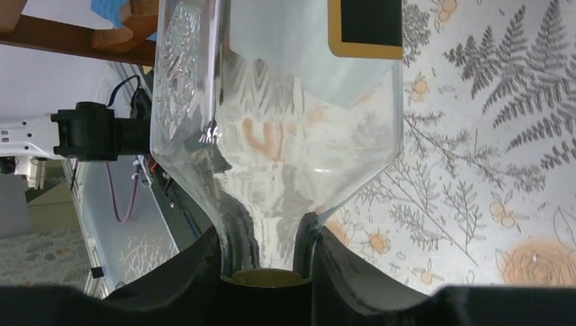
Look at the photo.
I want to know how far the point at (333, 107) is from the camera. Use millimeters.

96 millimeters

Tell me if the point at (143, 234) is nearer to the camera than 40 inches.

Yes

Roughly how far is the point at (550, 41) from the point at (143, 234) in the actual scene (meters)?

0.666 meters

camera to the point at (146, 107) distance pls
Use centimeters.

63.9 centimeters

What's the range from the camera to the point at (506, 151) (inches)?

9.9 inches

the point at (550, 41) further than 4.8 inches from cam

Yes

